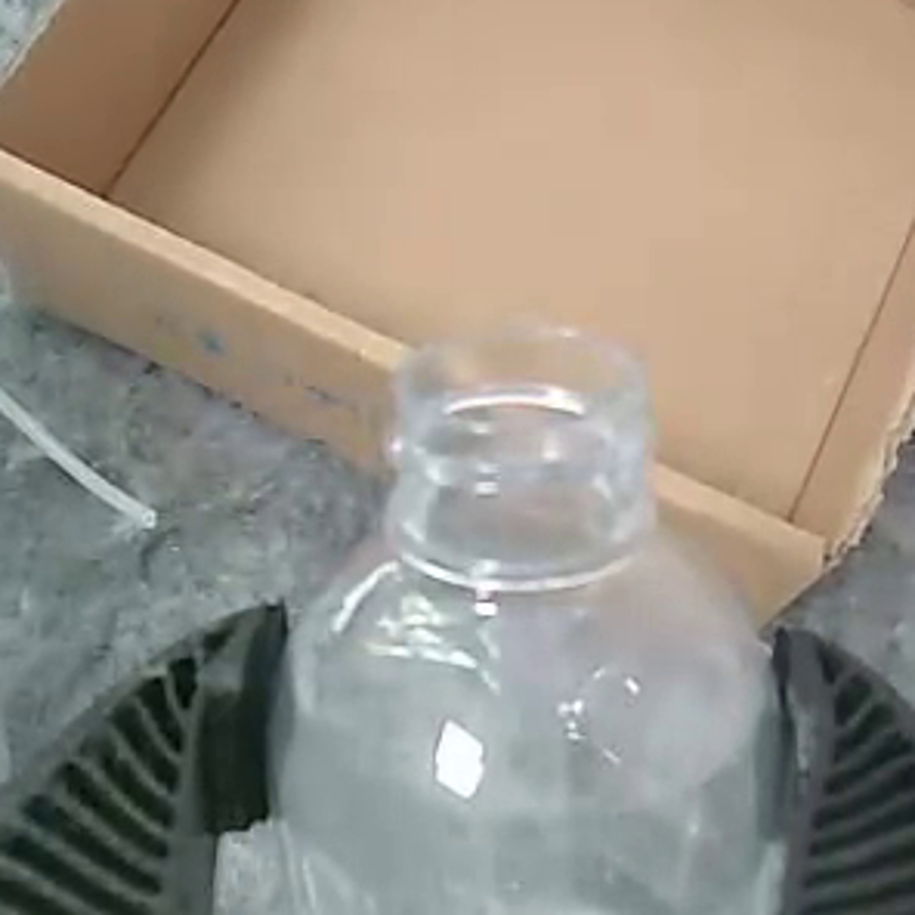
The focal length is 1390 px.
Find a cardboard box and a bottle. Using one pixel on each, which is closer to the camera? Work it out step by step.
Cardboard box: pixel (625, 17), depth ≈ 31.7 cm
Bottle: pixel (530, 721), depth ≈ 12.0 cm
Depths: 12.0 < 31.7
Closer: bottle
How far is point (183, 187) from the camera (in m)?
0.296
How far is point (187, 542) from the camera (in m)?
0.263
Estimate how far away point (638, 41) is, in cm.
31.4
